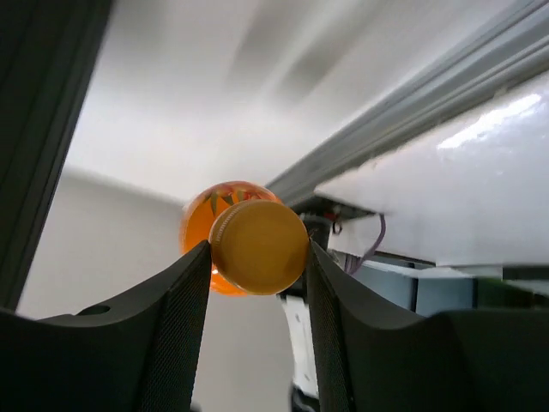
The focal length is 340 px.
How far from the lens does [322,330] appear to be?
104 mm

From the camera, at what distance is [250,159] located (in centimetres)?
45.2

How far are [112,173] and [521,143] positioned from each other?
65.7cm

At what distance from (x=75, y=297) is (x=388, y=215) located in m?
0.66

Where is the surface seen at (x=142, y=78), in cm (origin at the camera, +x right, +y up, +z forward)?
(-12.7, 12.8, 32.1)

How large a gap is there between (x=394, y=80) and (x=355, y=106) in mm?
45

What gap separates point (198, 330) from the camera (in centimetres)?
12.0

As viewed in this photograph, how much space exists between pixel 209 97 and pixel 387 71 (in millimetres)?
169

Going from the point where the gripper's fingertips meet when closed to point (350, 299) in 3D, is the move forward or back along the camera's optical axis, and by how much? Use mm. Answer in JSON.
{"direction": "back", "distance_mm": 64}

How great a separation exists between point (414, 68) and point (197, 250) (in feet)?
0.67

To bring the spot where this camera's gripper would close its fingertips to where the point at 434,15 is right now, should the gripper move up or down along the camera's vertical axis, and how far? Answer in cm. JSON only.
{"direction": "up", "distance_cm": 13.0}

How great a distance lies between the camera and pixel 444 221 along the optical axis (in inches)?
19.69

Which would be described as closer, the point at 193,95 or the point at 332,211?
the point at 193,95

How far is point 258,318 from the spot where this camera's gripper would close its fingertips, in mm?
751

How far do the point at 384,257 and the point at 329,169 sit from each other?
47.4 centimetres

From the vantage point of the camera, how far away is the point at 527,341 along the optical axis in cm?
3.2

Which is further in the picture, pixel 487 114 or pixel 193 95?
pixel 193 95

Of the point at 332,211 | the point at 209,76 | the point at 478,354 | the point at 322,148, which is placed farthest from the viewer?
the point at 332,211

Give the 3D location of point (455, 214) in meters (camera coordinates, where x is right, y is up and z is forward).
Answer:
(0.252, -0.004, 0.464)

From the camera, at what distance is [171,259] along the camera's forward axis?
2.654 ft

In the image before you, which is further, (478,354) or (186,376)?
(186,376)

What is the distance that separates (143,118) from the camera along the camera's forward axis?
401mm

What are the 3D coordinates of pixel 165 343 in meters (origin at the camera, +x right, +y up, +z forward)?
(-0.028, -0.034, 0.085)

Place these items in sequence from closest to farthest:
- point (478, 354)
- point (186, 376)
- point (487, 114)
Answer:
point (478, 354), point (186, 376), point (487, 114)

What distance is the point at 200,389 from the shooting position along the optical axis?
77.4cm

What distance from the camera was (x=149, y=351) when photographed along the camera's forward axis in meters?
0.07

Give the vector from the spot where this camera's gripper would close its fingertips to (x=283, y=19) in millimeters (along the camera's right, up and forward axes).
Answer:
(12, 143, 71)
